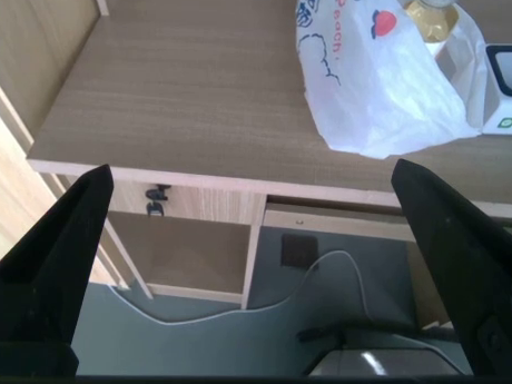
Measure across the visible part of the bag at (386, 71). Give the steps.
Real span ≈ 21.9 cm
Edge pixels: (303, 71), (486, 71)
Span in the image = 486 − 303 = 183 px
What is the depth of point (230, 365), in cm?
100.2
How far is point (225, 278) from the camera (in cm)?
100.7
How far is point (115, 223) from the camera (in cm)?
71.4
